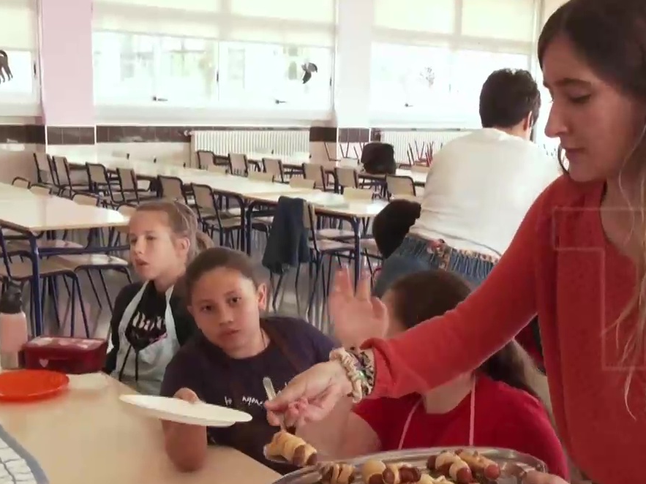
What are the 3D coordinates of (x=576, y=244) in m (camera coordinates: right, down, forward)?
(0.35, 0.00, 1.24)

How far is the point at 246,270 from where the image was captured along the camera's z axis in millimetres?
2078

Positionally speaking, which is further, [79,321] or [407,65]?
[407,65]

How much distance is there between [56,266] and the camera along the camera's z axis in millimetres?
5279

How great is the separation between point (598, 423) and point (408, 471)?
0.88ft

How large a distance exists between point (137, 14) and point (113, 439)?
8873 mm

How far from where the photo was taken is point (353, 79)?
38.7 ft

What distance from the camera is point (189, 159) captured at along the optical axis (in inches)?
417

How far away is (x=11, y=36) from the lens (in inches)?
371

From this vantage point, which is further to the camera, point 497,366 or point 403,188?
point 403,188

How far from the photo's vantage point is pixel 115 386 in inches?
89.2

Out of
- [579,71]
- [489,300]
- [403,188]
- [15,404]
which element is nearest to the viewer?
[579,71]

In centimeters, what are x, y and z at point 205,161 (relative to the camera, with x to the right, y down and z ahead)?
(-128, -88, 1008)

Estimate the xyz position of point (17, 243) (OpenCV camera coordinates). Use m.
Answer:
(-1.97, 0.02, 5.98)

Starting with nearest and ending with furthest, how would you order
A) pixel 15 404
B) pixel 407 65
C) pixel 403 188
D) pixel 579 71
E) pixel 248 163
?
pixel 579 71 → pixel 15 404 → pixel 403 188 → pixel 248 163 → pixel 407 65

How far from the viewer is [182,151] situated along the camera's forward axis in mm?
10630

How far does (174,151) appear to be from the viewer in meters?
10.6

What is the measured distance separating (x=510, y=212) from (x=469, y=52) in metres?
10.4

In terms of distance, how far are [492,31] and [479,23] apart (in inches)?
10.6

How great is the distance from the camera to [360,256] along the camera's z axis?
6.12 meters

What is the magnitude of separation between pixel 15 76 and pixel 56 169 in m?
1.26

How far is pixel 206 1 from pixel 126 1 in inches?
38.8

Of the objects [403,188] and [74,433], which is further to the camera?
[403,188]
